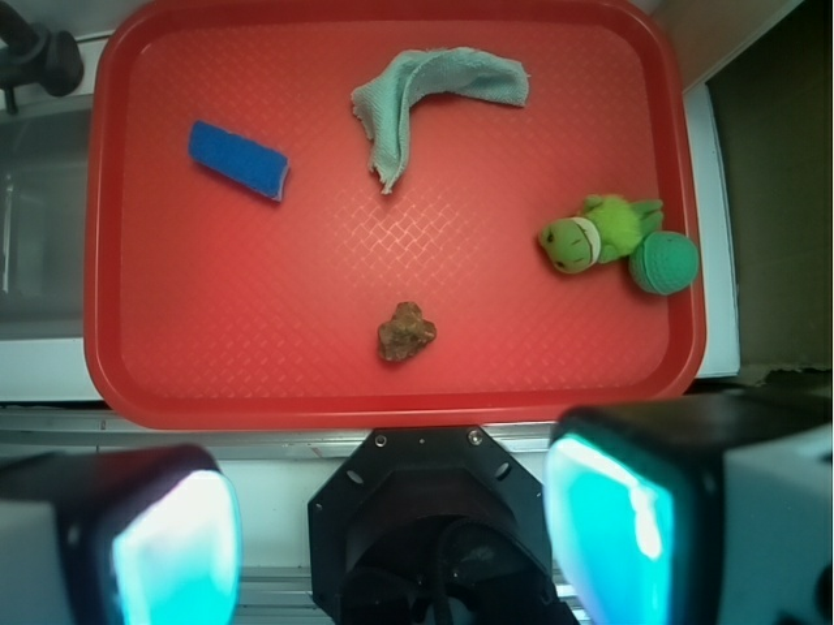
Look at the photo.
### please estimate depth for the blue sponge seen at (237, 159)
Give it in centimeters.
~26.6 cm

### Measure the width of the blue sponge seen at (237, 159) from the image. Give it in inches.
~1.1 in

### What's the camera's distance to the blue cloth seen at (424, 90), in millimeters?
~269 mm

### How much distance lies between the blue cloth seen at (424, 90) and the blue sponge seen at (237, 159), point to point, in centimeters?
~12.6 cm

